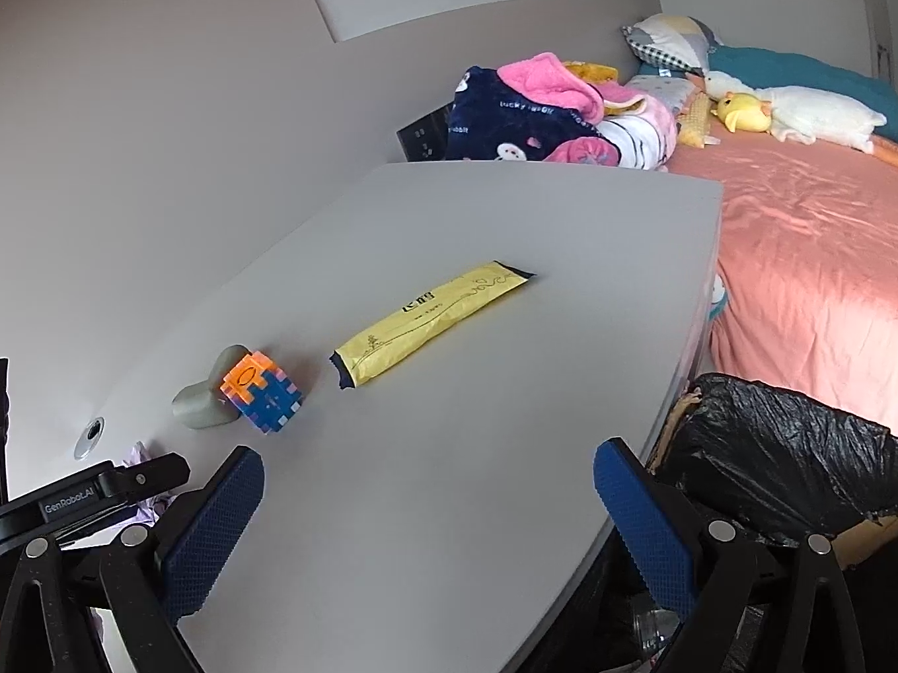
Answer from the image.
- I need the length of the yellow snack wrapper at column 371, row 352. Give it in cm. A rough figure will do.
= 14
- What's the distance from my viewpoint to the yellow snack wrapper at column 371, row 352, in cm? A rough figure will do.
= 26
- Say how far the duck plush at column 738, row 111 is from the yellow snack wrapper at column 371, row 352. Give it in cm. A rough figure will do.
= 142
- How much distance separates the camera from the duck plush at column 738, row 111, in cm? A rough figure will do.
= 88
